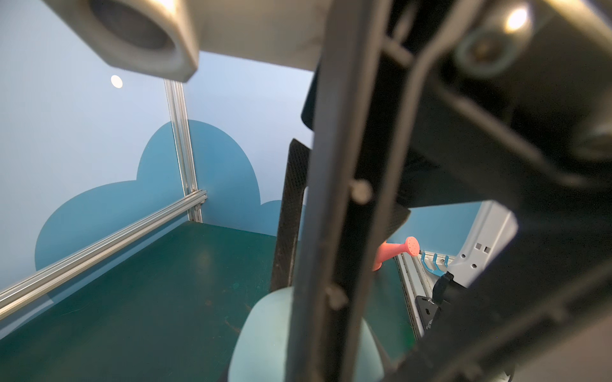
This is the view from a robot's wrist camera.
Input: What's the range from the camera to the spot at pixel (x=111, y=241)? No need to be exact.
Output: Maybe 474 mm.
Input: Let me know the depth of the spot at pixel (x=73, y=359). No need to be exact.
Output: Its depth is about 337 mm.
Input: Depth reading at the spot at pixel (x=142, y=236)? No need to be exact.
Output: Approximately 534 mm.
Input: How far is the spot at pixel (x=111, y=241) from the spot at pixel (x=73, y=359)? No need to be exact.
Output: Best guess: 216 mm.
